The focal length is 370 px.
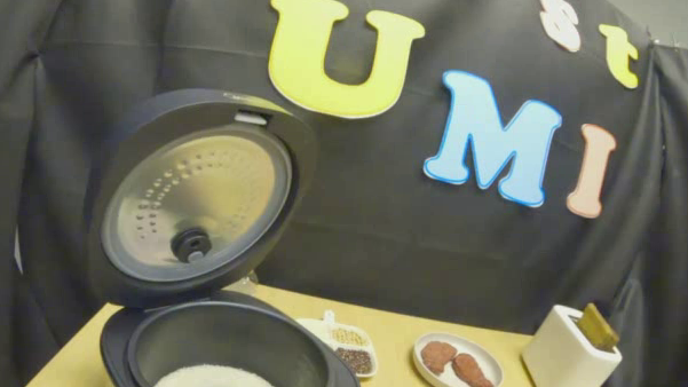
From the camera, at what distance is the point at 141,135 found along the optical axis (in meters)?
0.25

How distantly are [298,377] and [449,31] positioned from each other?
92.2 cm

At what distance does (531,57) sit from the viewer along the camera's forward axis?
2.893 ft

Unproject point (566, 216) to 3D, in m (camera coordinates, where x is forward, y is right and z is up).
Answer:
(1.007, 0.711, -0.047)

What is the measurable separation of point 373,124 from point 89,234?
68.9 centimetres

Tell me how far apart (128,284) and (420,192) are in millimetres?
723

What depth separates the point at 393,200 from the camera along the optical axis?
89.9 cm

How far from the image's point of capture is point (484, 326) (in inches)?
40.58

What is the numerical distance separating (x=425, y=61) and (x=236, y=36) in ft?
1.47

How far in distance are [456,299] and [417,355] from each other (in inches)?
14.88

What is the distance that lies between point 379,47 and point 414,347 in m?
0.76

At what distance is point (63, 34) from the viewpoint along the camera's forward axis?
2.099 feet

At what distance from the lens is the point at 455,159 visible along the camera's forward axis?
0.91 metres

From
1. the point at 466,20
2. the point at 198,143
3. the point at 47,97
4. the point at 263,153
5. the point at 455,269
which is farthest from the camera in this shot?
the point at 455,269

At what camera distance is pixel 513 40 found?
865 millimetres

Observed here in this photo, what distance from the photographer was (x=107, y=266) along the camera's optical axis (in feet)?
0.99

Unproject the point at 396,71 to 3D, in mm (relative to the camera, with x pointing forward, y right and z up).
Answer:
(826, 135, 330)

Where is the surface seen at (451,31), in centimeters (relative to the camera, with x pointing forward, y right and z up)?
(83.8, 29.5, 48.1)

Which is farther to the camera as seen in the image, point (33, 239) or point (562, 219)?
point (562, 219)

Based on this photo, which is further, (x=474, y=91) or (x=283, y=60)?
(x=474, y=91)

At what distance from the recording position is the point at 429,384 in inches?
24.55

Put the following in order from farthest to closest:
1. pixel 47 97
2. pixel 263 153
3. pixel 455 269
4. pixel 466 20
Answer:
pixel 455 269, pixel 466 20, pixel 47 97, pixel 263 153

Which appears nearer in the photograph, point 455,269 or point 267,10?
point 267,10
